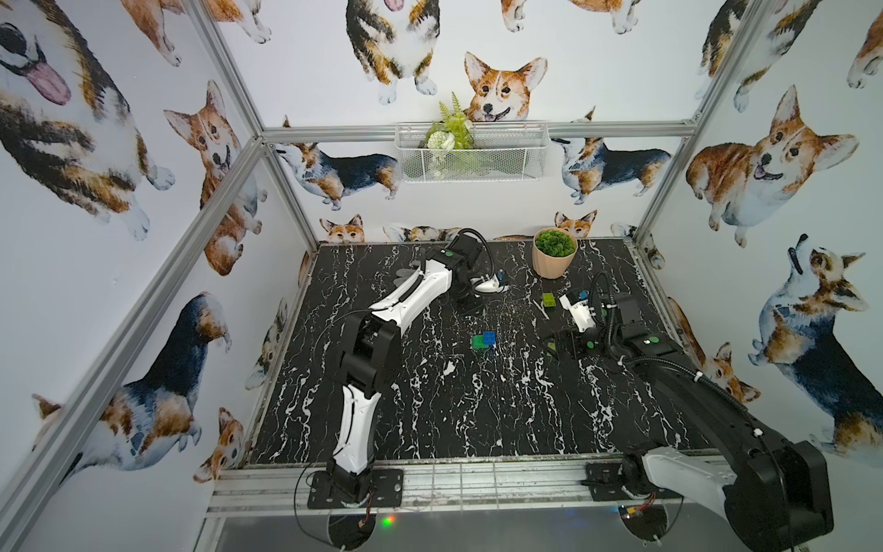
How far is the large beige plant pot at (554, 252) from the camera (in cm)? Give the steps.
Opposite edges: (532, 252), (576, 252)
True size: about 13.6 cm
Apparent size = 576 - 532 = 44 px
Focal length: about 340 px
Depth = focal length * true size / apparent size = 340 * 13.6 / 44 = 105.1 cm
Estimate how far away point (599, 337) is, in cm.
70.3
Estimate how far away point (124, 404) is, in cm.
55.3
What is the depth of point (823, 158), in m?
0.65
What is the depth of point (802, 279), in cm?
69.6
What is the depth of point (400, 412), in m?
0.86
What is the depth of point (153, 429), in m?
0.60
